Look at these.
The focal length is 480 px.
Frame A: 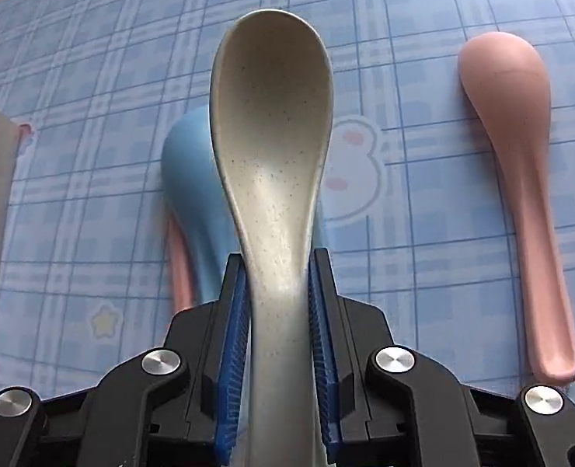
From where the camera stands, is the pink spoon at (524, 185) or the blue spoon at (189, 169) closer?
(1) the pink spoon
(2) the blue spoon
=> (1)
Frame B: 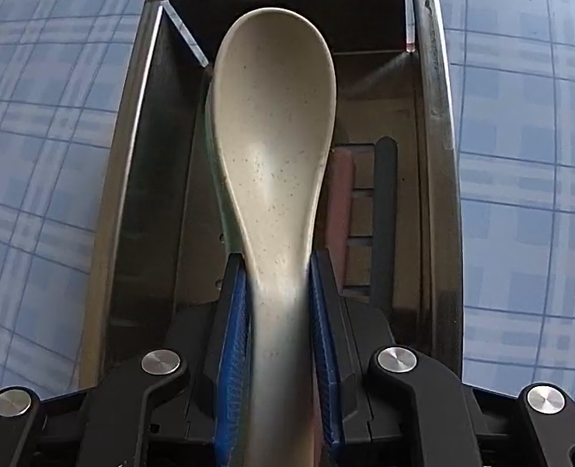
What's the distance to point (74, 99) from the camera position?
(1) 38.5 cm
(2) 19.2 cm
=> (2)
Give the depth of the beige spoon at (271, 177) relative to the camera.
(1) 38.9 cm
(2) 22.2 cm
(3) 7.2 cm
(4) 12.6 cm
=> (4)
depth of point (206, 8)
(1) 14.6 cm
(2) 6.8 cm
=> (1)
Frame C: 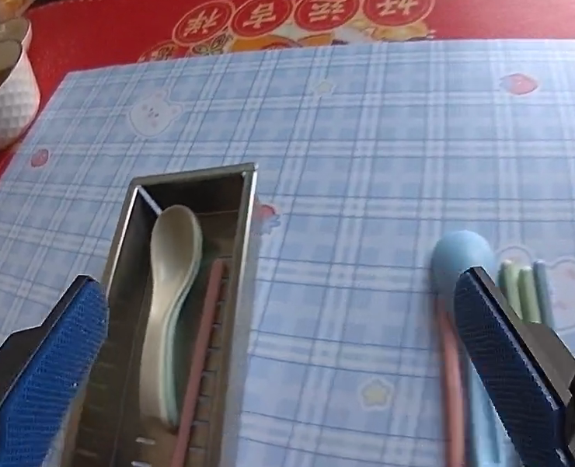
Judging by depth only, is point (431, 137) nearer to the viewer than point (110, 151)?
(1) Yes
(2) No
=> (1)
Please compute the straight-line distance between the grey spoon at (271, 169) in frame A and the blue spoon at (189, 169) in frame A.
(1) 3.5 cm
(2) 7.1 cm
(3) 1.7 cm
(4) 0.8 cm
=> (2)
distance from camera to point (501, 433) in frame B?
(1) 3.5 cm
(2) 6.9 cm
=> (2)
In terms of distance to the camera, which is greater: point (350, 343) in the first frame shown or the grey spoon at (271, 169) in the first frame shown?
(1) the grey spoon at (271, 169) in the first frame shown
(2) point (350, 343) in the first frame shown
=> (1)
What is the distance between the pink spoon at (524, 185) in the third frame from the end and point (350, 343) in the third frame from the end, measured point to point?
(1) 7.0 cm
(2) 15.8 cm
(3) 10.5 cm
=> (3)
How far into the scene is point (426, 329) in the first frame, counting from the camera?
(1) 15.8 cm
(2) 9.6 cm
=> (1)
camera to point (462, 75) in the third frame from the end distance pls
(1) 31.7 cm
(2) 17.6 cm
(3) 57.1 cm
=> (2)
